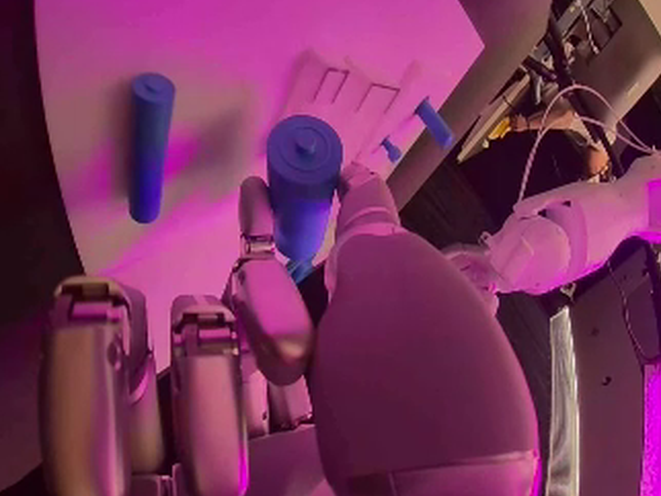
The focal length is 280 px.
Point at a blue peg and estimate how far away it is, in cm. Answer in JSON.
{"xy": [148, 142], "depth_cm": 7.8}
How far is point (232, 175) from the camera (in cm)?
14.9
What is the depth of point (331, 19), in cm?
10.8
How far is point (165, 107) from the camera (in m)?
0.073
